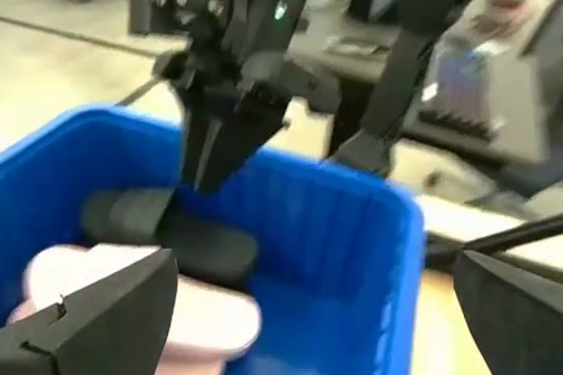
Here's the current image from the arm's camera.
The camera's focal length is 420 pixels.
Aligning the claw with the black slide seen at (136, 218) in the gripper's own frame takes 18 cm left and 14 cm down.
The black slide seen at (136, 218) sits 43 cm from the gripper's fingertips.
